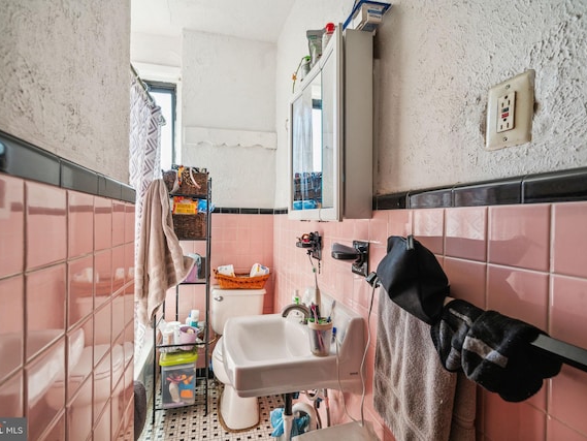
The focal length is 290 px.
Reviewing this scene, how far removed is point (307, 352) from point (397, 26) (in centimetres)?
124

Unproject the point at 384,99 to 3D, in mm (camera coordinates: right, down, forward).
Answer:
(301, -402, 983)

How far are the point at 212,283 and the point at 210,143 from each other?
3.63ft

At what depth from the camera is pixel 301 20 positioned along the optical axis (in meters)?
1.82

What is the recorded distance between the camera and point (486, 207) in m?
0.60

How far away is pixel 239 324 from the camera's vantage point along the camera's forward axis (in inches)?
53.5

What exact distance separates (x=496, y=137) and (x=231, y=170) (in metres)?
2.03

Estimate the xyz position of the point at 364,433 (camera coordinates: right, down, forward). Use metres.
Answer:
(0.24, 0.71, 0.98)

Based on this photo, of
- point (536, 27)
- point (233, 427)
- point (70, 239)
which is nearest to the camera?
point (70, 239)

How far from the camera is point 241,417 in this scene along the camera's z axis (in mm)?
1745

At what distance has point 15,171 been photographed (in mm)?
316

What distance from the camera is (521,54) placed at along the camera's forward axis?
56 centimetres

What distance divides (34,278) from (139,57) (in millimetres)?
2620

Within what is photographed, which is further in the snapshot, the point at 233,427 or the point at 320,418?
the point at 233,427

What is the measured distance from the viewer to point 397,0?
92cm

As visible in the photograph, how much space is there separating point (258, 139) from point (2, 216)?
2.21 m

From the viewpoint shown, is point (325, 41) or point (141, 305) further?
point (141, 305)

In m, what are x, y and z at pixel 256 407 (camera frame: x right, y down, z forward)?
(-0.23, 1.17, 1.82)

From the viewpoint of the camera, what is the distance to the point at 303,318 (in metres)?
1.36

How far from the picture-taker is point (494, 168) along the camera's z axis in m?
0.61

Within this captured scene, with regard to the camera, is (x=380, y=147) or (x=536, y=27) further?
(x=380, y=147)

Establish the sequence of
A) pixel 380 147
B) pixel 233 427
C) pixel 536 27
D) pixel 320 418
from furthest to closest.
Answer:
1. pixel 233 427
2. pixel 320 418
3. pixel 380 147
4. pixel 536 27

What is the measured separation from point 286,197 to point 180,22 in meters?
1.56
